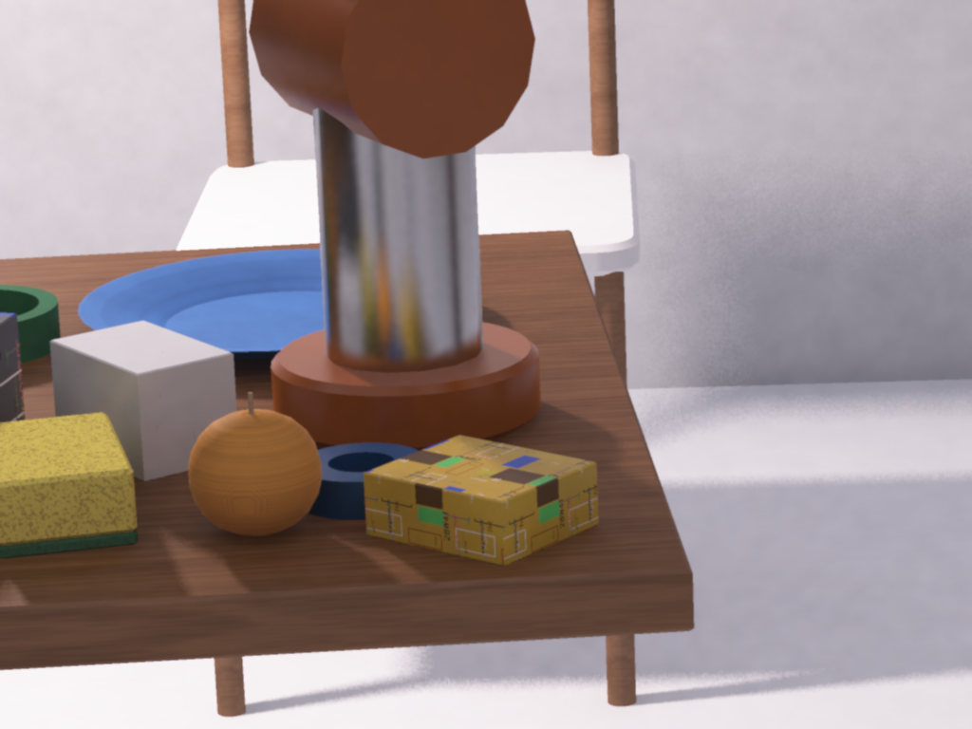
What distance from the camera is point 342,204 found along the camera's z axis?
1.75m

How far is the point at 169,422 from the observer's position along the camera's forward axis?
1.72 metres

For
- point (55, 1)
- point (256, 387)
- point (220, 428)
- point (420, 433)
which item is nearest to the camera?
point (220, 428)

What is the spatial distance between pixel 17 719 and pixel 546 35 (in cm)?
128.5

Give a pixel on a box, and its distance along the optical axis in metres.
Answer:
[481,499], 1.570 metres

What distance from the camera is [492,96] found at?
1.72 meters

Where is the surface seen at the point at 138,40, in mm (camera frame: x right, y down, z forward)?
(-430, -401, 4316)

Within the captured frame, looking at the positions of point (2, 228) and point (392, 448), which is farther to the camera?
point (2, 228)

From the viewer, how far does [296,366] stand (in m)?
1.77

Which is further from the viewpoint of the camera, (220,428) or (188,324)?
(188,324)

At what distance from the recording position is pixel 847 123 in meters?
4.32

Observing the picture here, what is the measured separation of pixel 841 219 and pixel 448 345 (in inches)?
103.91

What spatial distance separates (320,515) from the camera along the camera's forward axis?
1650 millimetres

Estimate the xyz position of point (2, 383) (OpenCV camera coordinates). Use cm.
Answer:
(-24.6, 1.0, 177.6)

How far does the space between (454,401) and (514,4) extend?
19.9 cm

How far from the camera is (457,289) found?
5.770 feet

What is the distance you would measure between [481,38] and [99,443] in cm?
27.4

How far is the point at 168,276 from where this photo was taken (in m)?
2.05
